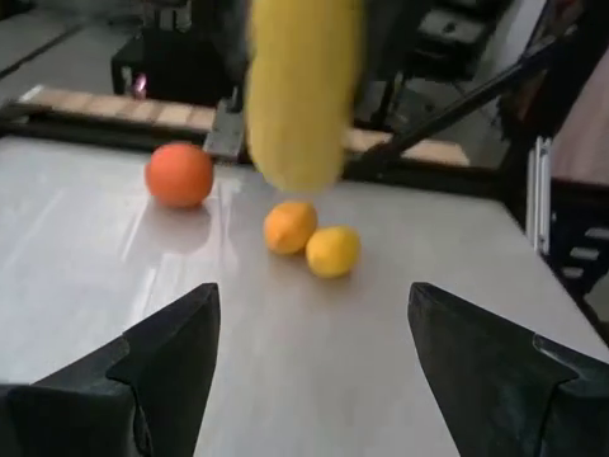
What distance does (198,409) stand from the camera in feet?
0.282

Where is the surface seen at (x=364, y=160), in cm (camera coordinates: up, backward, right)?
(9.6, -58.9, 8.4)

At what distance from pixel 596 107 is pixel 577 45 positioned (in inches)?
82.64

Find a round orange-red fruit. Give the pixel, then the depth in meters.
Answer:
[179,174], 0.441 meters

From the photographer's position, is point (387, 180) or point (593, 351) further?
point (387, 180)

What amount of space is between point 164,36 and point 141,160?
1.301 m

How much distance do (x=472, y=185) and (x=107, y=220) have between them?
0.504m

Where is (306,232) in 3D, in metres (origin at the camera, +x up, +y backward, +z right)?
(-0.005, -0.421, 0.001)

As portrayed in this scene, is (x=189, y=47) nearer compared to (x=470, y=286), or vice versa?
(x=470, y=286)

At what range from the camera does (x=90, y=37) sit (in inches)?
138.79

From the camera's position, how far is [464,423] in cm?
8.3

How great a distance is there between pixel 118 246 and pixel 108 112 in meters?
0.326

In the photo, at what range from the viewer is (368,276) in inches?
17.45

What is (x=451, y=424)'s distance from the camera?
0.089 m

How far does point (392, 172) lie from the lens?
615 mm

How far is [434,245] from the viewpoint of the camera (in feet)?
1.677

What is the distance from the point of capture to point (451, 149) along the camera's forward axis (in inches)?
28.82

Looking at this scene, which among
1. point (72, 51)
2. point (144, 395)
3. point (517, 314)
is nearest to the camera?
point (144, 395)
